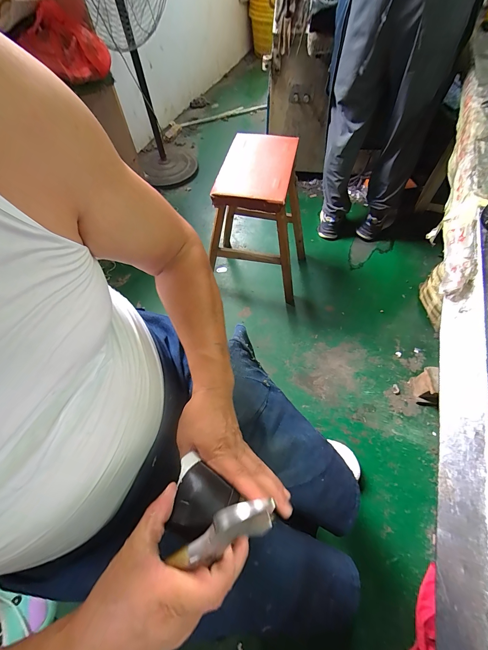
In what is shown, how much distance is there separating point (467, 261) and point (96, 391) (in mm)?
534

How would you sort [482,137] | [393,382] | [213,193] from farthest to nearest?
[393,382], [213,193], [482,137]

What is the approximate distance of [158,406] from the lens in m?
0.348

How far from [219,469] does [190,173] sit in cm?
187.2

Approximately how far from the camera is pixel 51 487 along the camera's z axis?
23.4 cm

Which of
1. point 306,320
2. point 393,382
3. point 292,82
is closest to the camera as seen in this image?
point 393,382

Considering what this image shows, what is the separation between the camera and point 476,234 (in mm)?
433

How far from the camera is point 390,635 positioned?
0.684 meters

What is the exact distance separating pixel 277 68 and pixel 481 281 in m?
1.500

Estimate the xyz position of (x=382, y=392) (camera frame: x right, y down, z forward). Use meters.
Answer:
(0.511, 0.248, 1.005)

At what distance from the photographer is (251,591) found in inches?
13.55

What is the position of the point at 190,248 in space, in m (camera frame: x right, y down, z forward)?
(-0.071, -0.102, 0.360)

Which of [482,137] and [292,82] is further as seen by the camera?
[292,82]

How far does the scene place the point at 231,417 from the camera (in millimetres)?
344

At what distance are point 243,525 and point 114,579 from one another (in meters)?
0.119

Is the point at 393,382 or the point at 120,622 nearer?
the point at 120,622

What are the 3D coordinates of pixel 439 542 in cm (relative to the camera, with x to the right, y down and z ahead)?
(18.9, 21.1, 26.3)

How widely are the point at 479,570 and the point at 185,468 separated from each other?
0.272 meters

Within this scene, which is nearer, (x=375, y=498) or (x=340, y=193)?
(x=375, y=498)

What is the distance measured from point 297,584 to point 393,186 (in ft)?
4.666

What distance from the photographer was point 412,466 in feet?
2.893

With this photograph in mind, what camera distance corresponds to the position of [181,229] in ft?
1.163

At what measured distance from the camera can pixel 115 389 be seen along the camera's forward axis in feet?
0.942
